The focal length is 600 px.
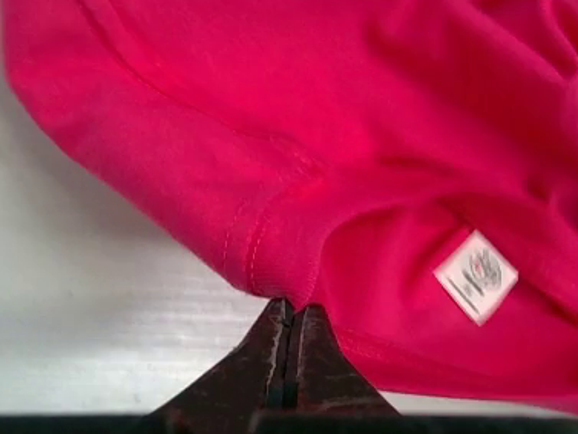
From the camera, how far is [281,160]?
207 mm

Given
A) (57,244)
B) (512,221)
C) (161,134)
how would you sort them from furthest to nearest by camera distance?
(512,221)
(57,244)
(161,134)

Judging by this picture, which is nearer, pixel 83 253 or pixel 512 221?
pixel 83 253

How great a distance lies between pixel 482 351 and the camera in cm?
24.7

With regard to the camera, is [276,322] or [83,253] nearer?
[276,322]

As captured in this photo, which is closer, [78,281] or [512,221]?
[78,281]

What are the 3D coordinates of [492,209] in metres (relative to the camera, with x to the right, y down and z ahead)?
(0.082, -0.003, 0.239)

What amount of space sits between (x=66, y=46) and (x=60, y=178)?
4.4 cm

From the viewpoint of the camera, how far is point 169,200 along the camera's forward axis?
17.6 cm

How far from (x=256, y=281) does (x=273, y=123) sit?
0.066 meters

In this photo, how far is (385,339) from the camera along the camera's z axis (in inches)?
9.16

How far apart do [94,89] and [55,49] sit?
0.017 metres

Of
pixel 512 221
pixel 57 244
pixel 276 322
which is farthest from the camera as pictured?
pixel 512 221

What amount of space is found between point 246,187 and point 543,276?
136 mm

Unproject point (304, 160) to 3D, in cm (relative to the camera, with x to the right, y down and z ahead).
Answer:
(0.6, -2.0, 21.4)

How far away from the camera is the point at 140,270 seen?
0.712 feet

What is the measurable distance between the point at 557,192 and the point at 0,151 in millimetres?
201

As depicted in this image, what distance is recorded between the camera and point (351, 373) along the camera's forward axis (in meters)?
0.096

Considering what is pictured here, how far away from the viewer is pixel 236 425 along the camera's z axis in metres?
0.074

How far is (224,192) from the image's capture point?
181mm

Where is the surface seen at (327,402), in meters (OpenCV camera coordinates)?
(0.005, 0.026, 0.082)

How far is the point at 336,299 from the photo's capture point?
8.94 inches

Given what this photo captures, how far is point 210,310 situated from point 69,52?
0.102 m
